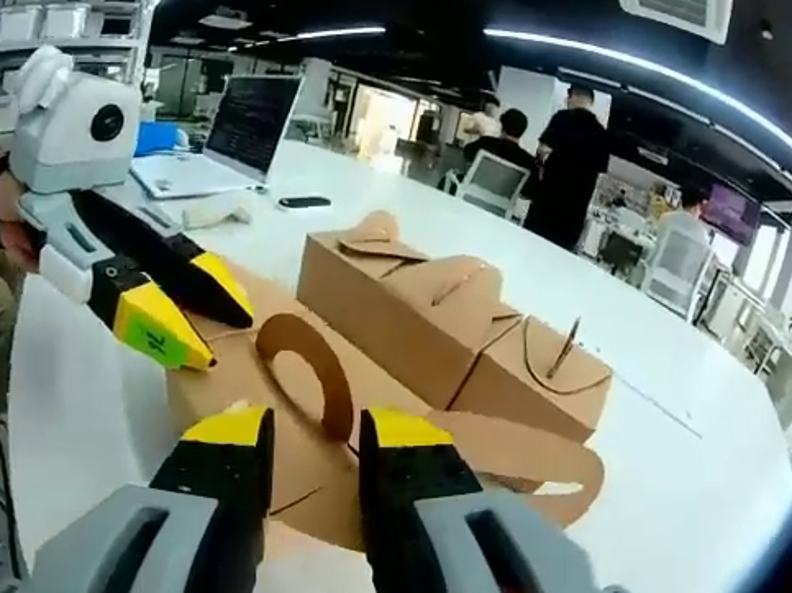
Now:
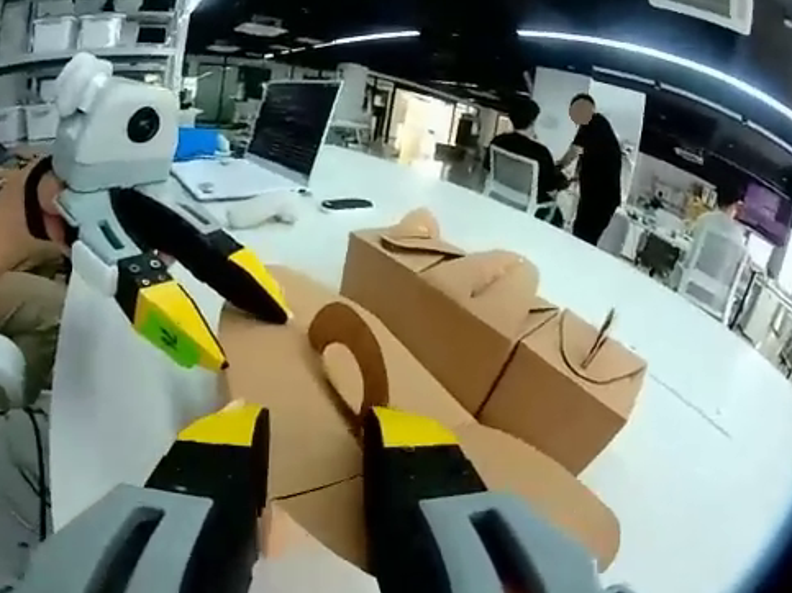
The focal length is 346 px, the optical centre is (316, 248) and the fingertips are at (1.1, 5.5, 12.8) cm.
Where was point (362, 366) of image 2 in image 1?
[320, 374]
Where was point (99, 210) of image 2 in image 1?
[63, 212]
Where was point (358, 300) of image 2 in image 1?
[312, 307]
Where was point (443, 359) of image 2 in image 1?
[403, 367]
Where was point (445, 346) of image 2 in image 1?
[405, 354]
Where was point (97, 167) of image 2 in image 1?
[58, 168]
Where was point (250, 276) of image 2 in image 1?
[213, 279]
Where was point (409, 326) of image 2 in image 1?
[366, 334]
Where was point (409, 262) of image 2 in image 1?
[367, 268]
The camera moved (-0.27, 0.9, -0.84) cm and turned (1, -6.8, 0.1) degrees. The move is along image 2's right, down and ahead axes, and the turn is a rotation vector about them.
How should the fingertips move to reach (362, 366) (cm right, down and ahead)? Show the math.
Same point in image 1: (320, 374)
Lens distortion: too large to triangulate
Depth ≈ 13.9 cm
Right of the camera ≈ 2.0 cm
Down from the camera ≈ 5.0 cm
From the fingertips = (right, down, depth) − fingertips = (2.0, 5.0, 13.9) − (1.1, 5.5, 12.8) = (0.9, -0.5, 1.1) cm
Between the fingers? maybe
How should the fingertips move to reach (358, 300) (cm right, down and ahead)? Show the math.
Same point in image 1: (312, 307)
Lens distortion: too large to triangulate
Depth ≈ 33.6 cm
Right of the camera = (x − centre x) × depth ÷ focal length = (358 − 316) × 33.6 ÷ 346 = 4.1 cm
Down from the camera = (y − centre y) × depth ÷ focal length = (300 − 248) × 33.6 ÷ 346 = 5.0 cm
From the fingertips = (right, down, depth) − fingertips = (4.1, 5.0, 33.6) − (1.1, 5.5, 12.8) = (3.0, -0.5, 20.8) cm
Between the fingers? no
